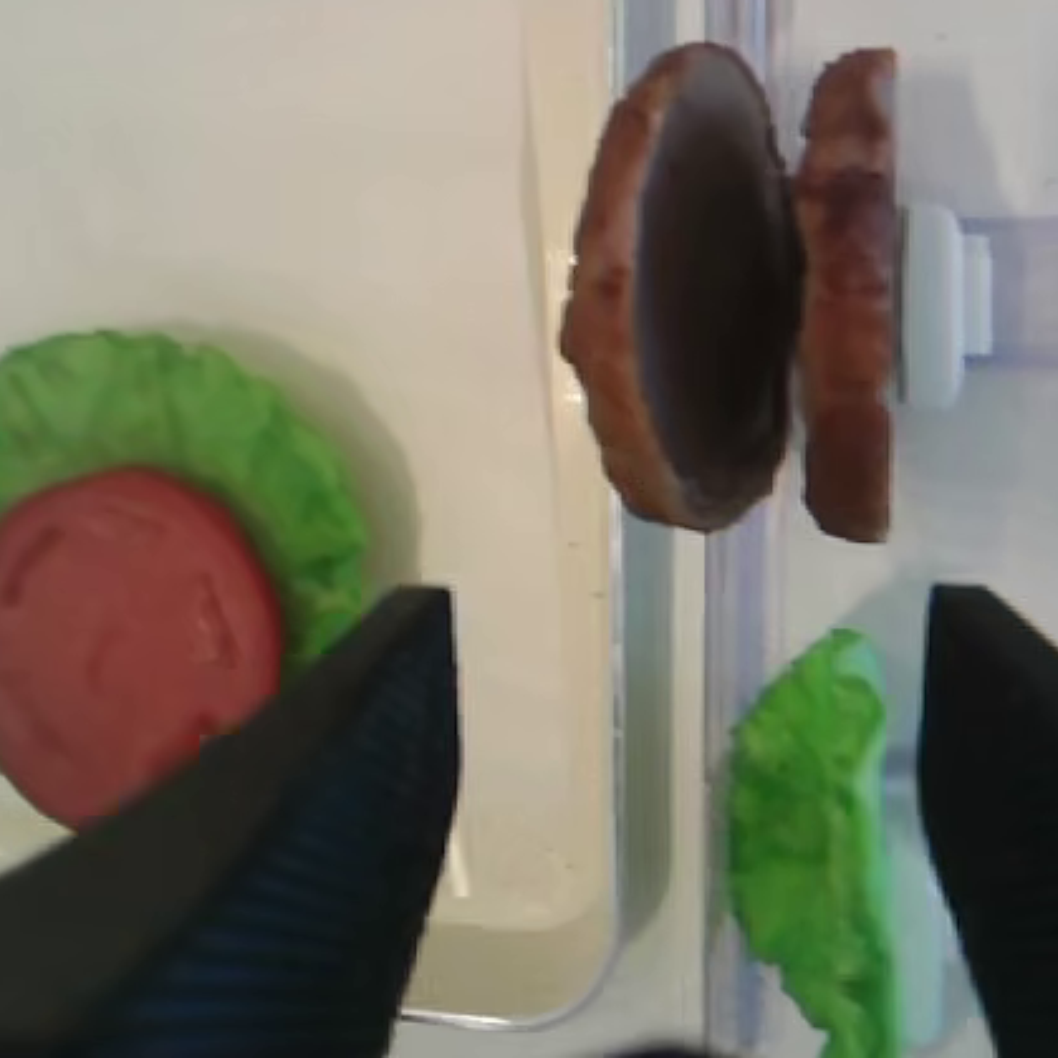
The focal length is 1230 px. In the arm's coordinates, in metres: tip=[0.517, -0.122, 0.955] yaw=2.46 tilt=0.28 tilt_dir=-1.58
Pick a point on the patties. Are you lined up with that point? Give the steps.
Patties: pixel (723, 326)
Where the gripper would land: (803, 426)
Offset right in the image ≈ -0.014 m
Offset up in the image ≈ 0.023 m
Image right, in the arm's axes = (cos(yaw), sin(yaw)) = (cos(2.46), sin(2.46)) = (-0.777, 0.630)
Image up, in the arm's axes = (-sin(yaw), cos(yaw)) = (-0.630, -0.777)
Move = offset right × image right + offset up × image up = -0.014 × (-0.777, 0.630) + 0.023 × (-0.630, -0.777) = (-0.004, -0.027) m
Target = tip + move = (0.517, -0.122) + (-0.004, -0.027) = (0.513, -0.149) m
Length of the move = √((-0.004)² + (-0.027)²) = 0.027 m
Lined up (within 0.02 m)? 0.027 ≥ 0.02, so no
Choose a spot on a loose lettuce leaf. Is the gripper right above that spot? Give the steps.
Loose lettuce leaf: pixel (811, 854)
Where the gripper would land: (803, 426)
Offset right in the image ≈ 0.003 m
Offset up in the image ≈ -0.102 m
Image right, in the arm's axes = (cos(yaw), sin(yaw)) = (cos(2.46), sin(2.46)) = (-0.777, 0.630)
Image up, in the arm's axes = (-sin(yaw), cos(yaw)) = (-0.630, -0.777)
Move = offset right × image right + offset up × image up = 0.003 × (-0.777, 0.630) + (-0.102) × (-0.630, -0.777) = (0.062, 0.081) m
Target = tip + move = (0.517, -0.122) + (0.062, 0.081) = (0.579, -0.041) m
Length of the move = √(0.062² + 0.081²) = 0.102 m
Lined up (within 0.02 m)? 0.102 ≥ 0.02, so no
